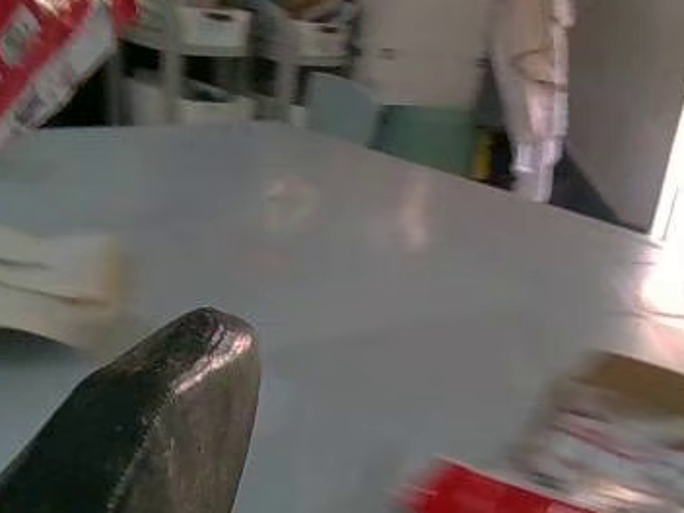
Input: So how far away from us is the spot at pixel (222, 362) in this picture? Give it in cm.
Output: It's 8.9 centimetres away.
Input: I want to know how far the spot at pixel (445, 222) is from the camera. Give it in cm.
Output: It's about 77.6 centimetres away.
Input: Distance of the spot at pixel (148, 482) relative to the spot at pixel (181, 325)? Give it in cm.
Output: Straight line: 2.7 centimetres.
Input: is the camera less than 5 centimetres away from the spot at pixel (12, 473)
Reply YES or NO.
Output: NO
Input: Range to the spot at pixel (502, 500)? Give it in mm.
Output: The spot at pixel (502, 500) sits about 304 millimetres away.
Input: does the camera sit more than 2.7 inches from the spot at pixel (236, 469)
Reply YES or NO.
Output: YES
